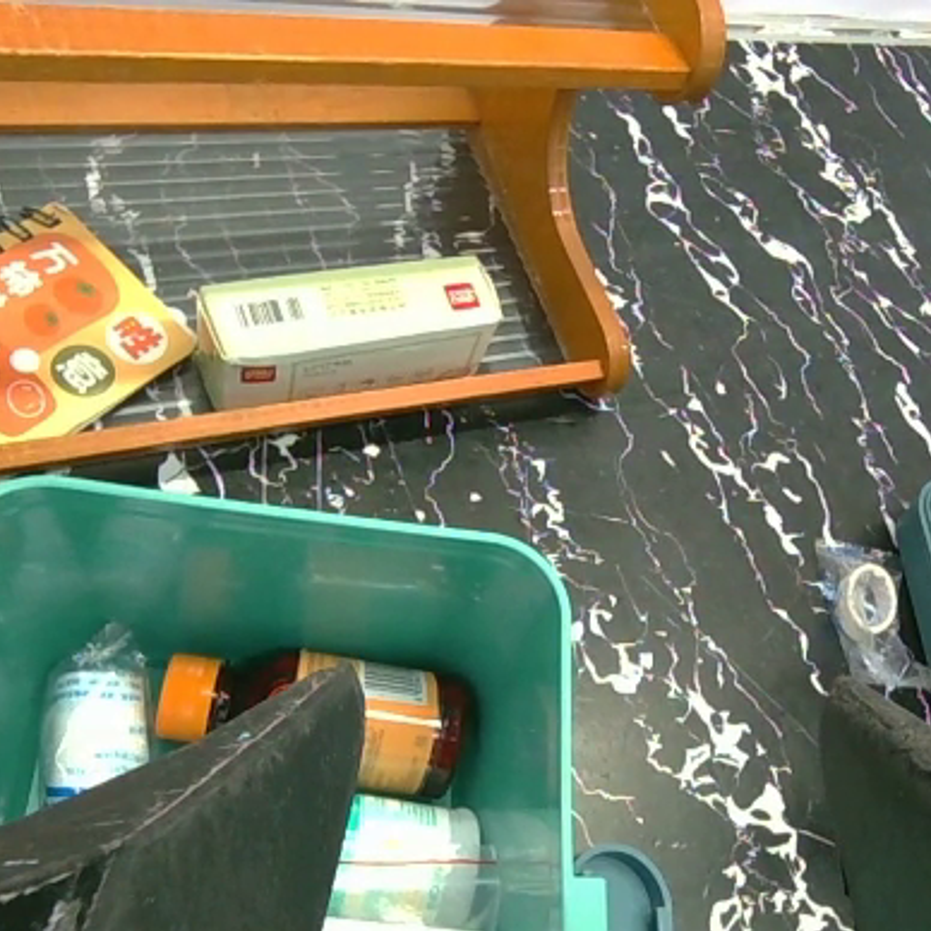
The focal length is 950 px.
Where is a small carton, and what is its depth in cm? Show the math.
Position in the image: (382, 325)
Edges: (341, 269), (356, 390)
Apparent size = sqrt((356 - 341)^2 + (390 - 269)^2) = 122 px
Actual size ≈ 4.7 cm
Depth = focal length * actual size / apparent size = 950 * 4.7 / 122 = 36.6 cm
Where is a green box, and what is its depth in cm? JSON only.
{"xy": [41, 562], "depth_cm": 25.6}
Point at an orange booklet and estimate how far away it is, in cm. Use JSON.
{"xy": [8, 341], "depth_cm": 35.2}
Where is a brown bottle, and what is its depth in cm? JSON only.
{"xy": [413, 709], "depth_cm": 31.2}
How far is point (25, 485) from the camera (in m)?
0.23
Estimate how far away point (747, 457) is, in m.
0.48
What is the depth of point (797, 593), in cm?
45.5
